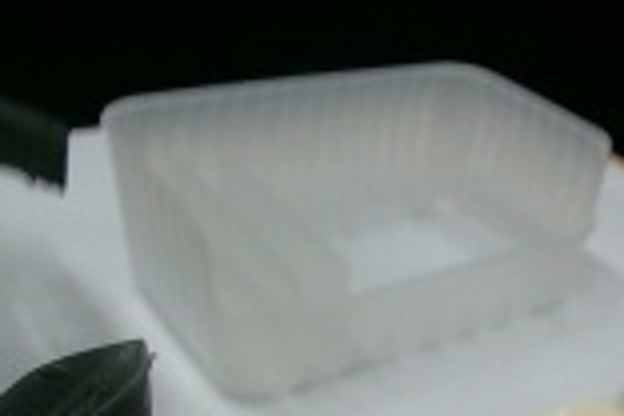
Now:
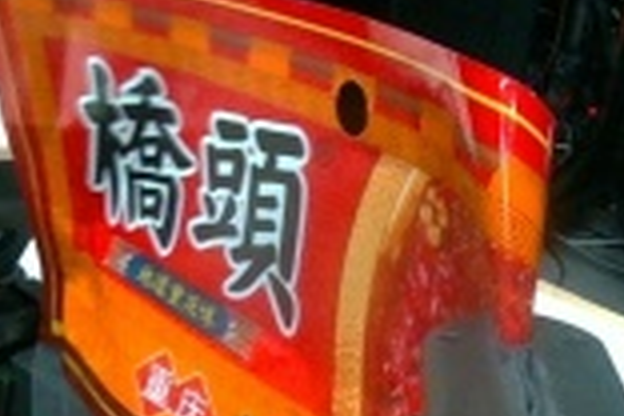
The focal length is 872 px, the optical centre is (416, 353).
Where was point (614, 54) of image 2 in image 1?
out of view
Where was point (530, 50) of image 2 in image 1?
out of view
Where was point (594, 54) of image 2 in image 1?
out of view
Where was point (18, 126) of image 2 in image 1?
moved
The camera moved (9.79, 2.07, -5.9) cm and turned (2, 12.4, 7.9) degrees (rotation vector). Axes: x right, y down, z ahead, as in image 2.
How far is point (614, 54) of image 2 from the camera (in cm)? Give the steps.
Match in image 1: out of view, so can't triangulate
Depth ≈ 211.5 cm
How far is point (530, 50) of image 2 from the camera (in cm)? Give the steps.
Match in image 1: out of view, so can't triangulate
Depth ≈ 166.8 cm
